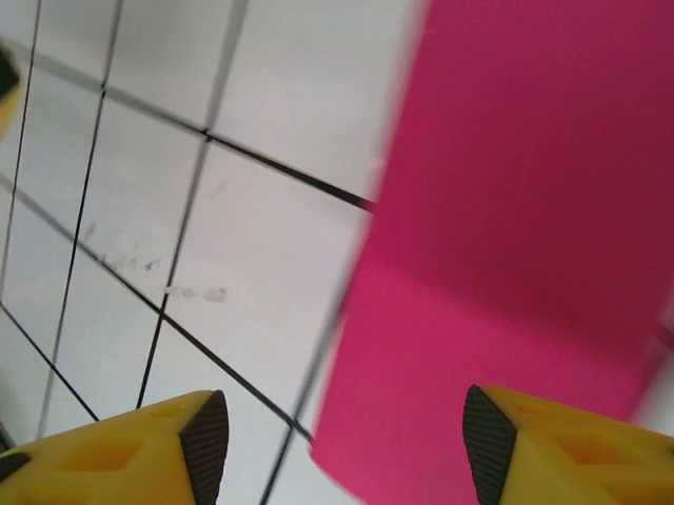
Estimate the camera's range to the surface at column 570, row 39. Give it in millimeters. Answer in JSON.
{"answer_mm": 119}

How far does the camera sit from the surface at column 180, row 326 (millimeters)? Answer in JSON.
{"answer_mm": 221}

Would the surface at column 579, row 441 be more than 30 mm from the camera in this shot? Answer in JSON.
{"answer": true}

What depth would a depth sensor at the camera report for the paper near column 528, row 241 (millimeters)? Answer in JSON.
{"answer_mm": 128}

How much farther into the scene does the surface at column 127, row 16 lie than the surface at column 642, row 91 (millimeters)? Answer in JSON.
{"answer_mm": 122}

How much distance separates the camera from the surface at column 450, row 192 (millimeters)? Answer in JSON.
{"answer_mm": 140}

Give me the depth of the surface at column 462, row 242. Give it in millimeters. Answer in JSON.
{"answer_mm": 139}

